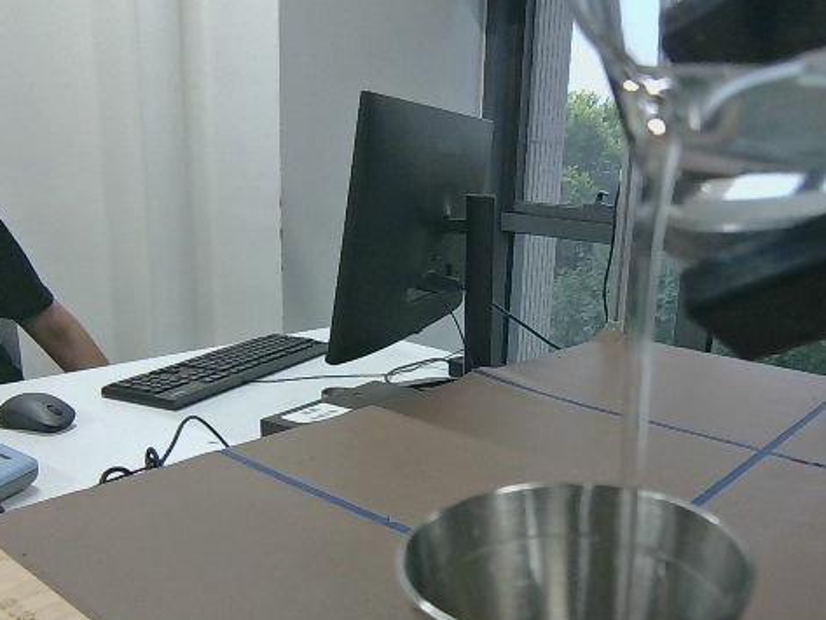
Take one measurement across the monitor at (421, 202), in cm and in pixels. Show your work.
Real size ≈ 31.3 cm
Endpoints: (403, 338), (434, 106)
Apparent size = sqrt((434 - 403)^2 + (338 - 106)^2) = 234 px
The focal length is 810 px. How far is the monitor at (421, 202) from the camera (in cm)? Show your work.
Distance = focal length * real size / apparent size = 810 * 31.3 / 234 = 108.3 cm
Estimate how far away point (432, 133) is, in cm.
107.3
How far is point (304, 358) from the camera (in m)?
1.515
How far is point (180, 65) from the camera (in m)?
2.392
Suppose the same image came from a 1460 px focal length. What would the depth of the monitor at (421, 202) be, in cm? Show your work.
Distance = focal length * real size / apparent size = 1460 * 31.3 / 234 = 195.3 cm
